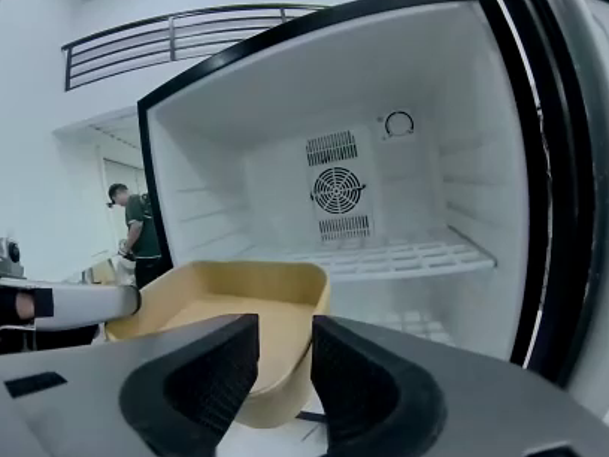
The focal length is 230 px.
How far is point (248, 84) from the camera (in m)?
0.241
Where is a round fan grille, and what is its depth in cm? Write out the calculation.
Pixel: (336, 193)
Opposite edges: (320, 207), (353, 174)
Size in the image = √((353 - 320)² + (207 - 174)²) = 47 px
Actual size ≈ 8.0 cm
Distance from the camera = focal length · actual size / size in the image = 230 · 8.0 / 47 = 39.1 cm
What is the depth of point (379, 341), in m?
0.075
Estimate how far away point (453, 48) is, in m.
0.165
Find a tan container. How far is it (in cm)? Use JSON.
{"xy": [276, 291], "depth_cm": 18.1}
